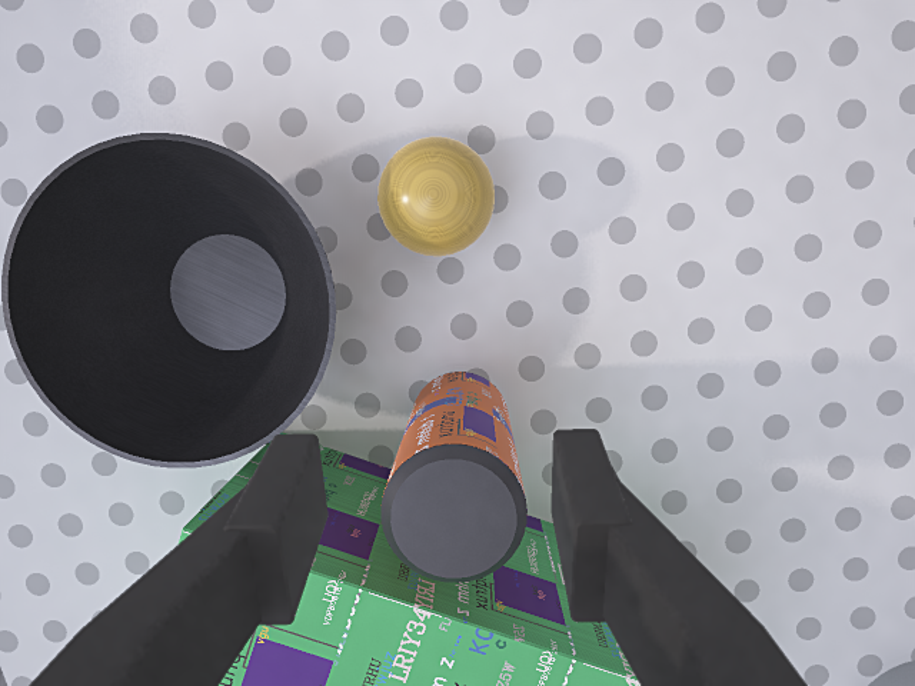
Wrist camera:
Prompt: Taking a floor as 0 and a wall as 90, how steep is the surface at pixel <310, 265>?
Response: 61°.

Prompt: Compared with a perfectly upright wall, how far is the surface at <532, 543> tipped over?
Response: 0°.

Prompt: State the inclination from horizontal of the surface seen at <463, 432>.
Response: 90°.

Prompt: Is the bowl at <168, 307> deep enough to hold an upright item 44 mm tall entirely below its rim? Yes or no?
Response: Yes.

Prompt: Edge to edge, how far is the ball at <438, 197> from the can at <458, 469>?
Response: 63 mm.

